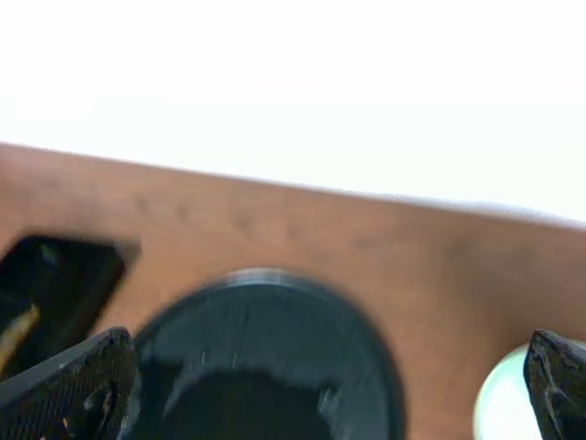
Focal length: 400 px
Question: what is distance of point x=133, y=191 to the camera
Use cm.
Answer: Depth: 70.7cm.

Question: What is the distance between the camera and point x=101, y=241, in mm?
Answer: Roughly 650mm.

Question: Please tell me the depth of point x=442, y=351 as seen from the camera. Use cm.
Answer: I'd say 45.2cm.

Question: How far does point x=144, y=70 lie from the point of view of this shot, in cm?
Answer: 60.1cm, roughly.

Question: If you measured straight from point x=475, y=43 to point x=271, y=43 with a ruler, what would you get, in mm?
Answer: Close to 238mm.

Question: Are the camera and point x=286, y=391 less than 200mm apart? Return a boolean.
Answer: False

